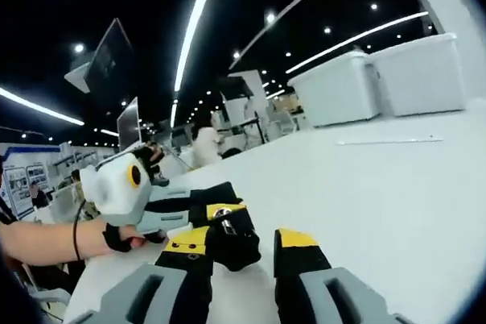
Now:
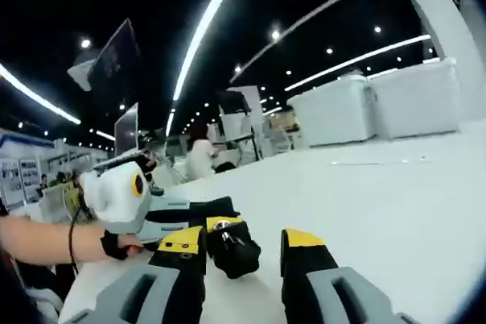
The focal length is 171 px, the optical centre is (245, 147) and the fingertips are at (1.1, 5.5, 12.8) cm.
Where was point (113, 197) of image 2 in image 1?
[110, 190]
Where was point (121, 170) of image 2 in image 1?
[116, 162]
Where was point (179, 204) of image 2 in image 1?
[179, 192]
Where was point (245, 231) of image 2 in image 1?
[246, 218]
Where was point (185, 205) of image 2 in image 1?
[185, 194]
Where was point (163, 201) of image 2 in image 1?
[163, 190]
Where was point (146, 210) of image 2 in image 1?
[145, 201]
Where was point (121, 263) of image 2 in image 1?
[125, 255]
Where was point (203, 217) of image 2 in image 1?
[203, 204]
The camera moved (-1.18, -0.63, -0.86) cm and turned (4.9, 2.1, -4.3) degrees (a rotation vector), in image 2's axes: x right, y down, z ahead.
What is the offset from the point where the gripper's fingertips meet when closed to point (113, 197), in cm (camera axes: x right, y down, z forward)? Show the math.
In image 1: (110, 190)
Lens distortion: too large to triangulate
Estimated depth: about 13.3 cm
Right of the camera: about -13.7 cm
Down from the camera: about 5.2 cm
From the fingertips = (right, down, depth) - fingertips = (-13.7, 5.2, 13.3) - (1.1, 5.5, 12.8) = (-14.8, -0.3, 0.5) cm
Would the fingertips close on that exact spot? no
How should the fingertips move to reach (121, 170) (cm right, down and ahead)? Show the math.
In image 1: (116, 162)
Lens distortion: too large to triangulate
Estimated depth: about 15.4 cm
Right of the camera: about -14.0 cm
Down from the camera: about 2.6 cm
From the fingertips = (right, down, depth) - fingertips = (-14.0, 2.6, 15.4) - (1.1, 5.5, 12.8) = (-15.1, -2.9, 2.6) cm
Would the fingertips close on that exact spot? no
